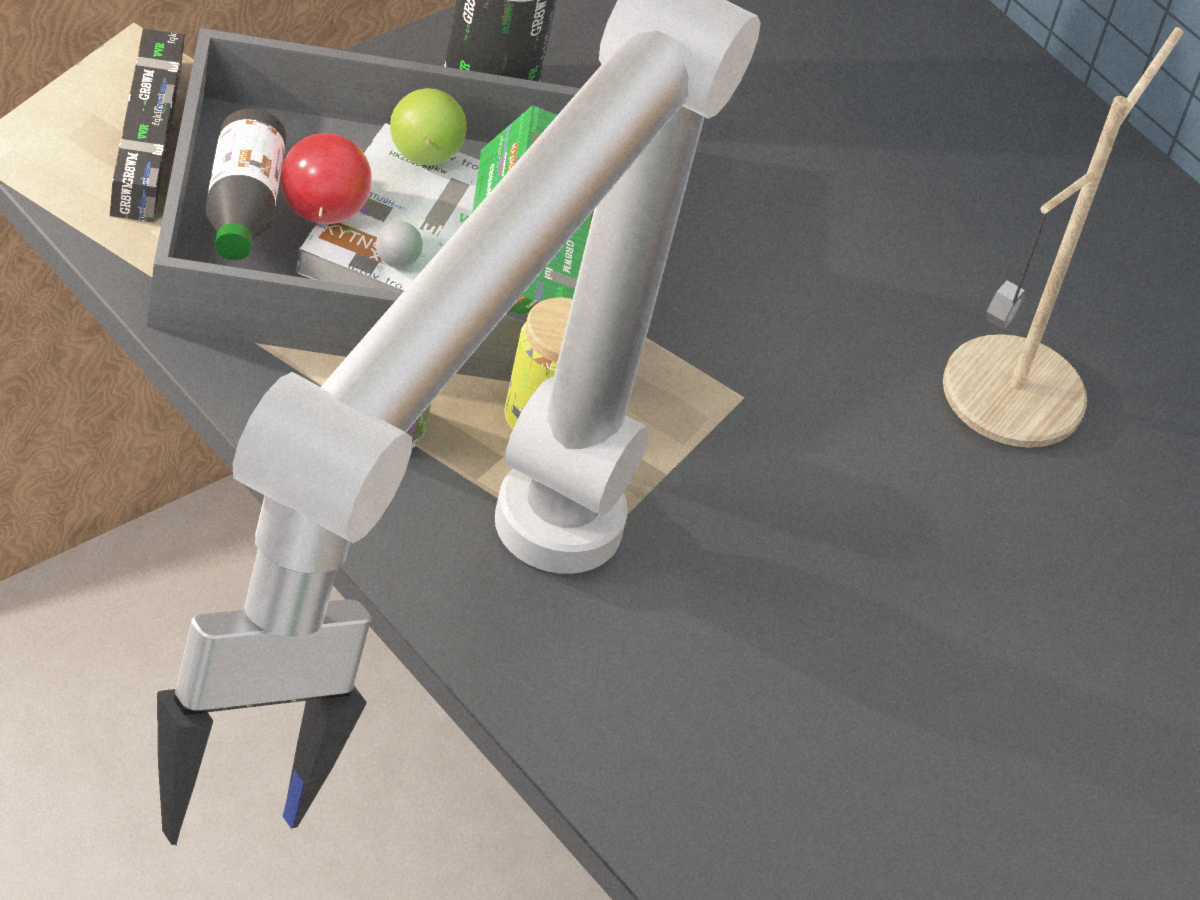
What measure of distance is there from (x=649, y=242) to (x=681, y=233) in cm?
53.2

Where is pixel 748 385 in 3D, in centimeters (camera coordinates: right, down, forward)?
(12.8, -5.5, 302.2)

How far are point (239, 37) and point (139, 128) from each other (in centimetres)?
12.9

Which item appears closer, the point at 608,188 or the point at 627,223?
the point at 608,188

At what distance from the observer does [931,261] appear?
316.5cm

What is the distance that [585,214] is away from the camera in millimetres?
2407

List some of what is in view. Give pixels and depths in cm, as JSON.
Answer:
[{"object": "nut", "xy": [1004, 305], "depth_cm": 286.5}, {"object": "box", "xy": [147, 126], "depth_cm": 305.0}]

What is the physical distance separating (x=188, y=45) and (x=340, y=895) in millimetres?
917

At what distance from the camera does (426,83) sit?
312.1 centimetres

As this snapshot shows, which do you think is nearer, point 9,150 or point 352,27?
point 9,150

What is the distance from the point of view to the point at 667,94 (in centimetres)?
245.4

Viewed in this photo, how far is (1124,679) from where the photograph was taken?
112.86 inches

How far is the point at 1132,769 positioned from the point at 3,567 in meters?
1.58

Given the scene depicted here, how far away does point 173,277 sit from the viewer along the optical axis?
9.537ft

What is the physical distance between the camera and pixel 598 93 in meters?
2.43

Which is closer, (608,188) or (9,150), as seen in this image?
(608,188)

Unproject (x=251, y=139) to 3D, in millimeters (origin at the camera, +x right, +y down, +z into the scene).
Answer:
(-295, -263, 2979)

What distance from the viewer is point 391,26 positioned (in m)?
3.72
